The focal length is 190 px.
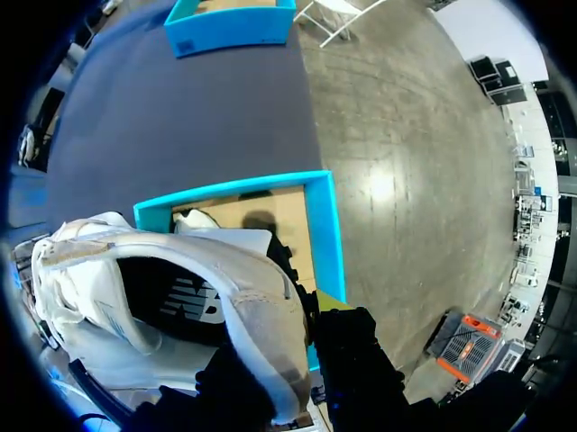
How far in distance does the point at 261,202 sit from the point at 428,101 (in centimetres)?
230.6

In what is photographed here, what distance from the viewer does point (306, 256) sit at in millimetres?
414

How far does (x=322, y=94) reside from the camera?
117.7 cm

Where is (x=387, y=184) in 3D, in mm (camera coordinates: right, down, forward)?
(687, -298, 1386)

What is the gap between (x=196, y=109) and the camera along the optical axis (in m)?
0.32

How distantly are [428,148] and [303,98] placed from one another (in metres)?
1.75

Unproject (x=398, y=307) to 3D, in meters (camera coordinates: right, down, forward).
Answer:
(0.970, 0.862, 1.583)

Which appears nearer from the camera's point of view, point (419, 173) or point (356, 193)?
point (356, 193)

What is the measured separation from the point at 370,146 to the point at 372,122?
0.720 ft

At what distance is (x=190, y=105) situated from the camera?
0.32 meters

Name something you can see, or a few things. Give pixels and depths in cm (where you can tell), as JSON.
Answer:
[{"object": "shoebox", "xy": [321, 224], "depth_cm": 32.7}, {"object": "shoe", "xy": [261, 288]}]

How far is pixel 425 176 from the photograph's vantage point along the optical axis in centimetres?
150.2

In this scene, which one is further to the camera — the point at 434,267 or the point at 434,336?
the point at 434,336

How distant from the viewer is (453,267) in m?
1.82

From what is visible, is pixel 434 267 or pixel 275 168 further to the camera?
pixel 434 267

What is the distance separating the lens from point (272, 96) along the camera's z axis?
362 mm

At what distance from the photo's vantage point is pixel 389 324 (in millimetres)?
1586

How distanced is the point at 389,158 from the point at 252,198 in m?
1.38
